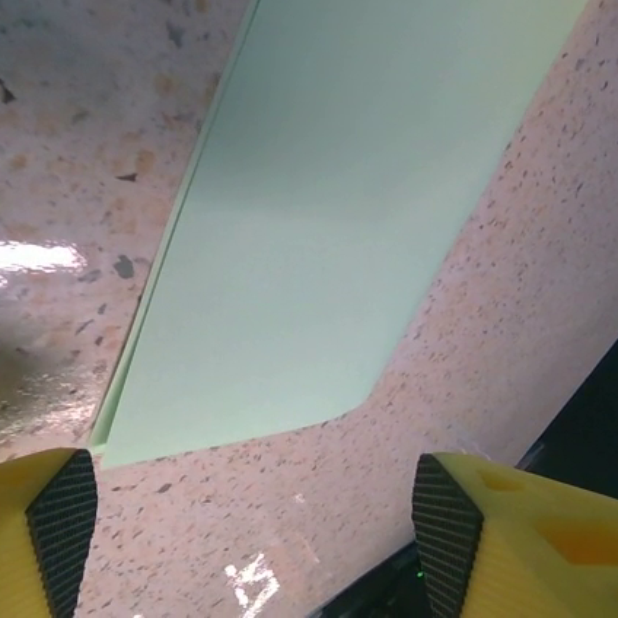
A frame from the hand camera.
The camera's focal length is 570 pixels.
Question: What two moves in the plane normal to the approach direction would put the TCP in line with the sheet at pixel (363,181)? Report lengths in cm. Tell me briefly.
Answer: 2.3 cm right and 3.5 cm up should do it.

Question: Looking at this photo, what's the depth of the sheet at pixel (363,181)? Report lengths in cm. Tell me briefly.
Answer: Somewhere near 12.0 cm.

